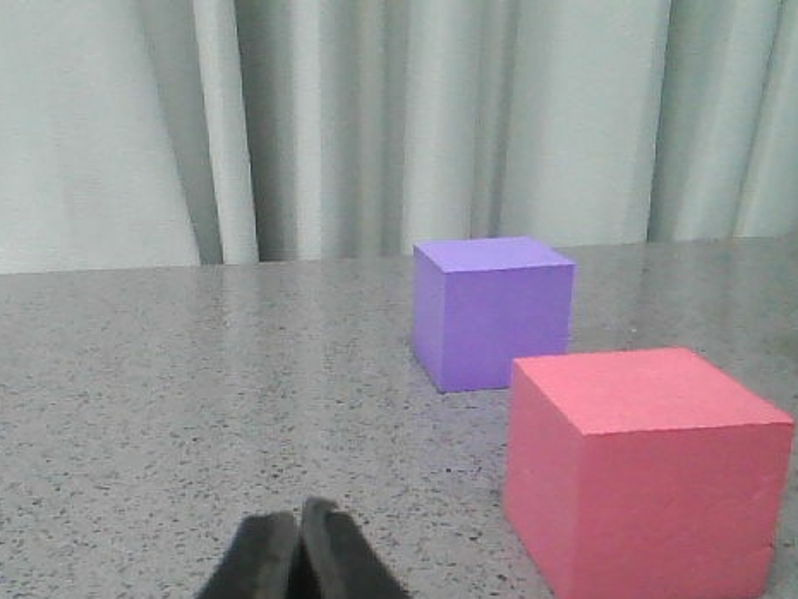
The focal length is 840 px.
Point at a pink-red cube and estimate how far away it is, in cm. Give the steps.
Position in the image: (646, 462)
Edges: (507, 487), (785, 471)
Size in pixels = √((785 - 507)² + (487 - 471)²) = 278 px
Real size ≈ 8.4 cm
Distance = focal length · real size / size in pixels = 840 · 8.4 / 278 = 25.4 cm
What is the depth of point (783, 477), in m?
0.24
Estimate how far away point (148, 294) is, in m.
0.57
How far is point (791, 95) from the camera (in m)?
0.64
